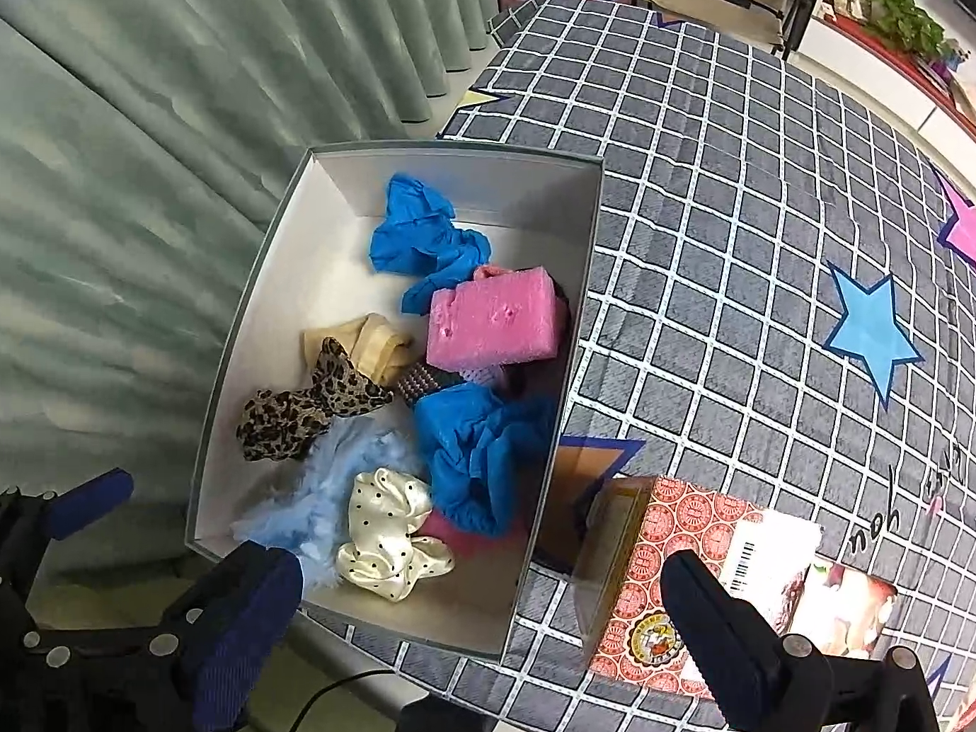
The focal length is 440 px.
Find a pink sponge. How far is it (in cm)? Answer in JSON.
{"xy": [509, 318], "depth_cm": 22.1}
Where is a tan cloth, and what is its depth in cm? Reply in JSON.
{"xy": [379, 350], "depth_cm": 28.1}
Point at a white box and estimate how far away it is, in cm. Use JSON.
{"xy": [532, 202], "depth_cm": 27.5}
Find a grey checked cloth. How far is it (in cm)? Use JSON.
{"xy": [749, 177], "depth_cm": 28.6}
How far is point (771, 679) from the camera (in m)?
0.06
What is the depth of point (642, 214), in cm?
30.1
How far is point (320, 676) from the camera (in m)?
0.73
